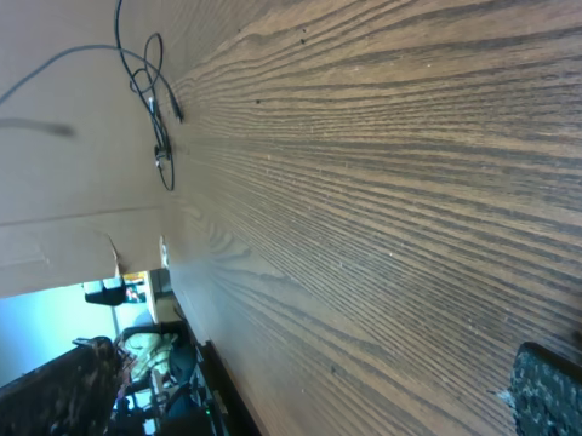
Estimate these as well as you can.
The camera depth at the point at x=171, y=136 is 0.595 m.
The camera depth at the point at x=389, y=253 is 0.158 m.
The camera depth at the point at x=365, y=135 is 0.161 m.
The camera depth at the point at x=146, y=240 is 0.952 m.
The camera depth at the point at x=329, y=51 is 0.177 m.
The camera depth at the point at x=410, y=193 is 0.141 m.
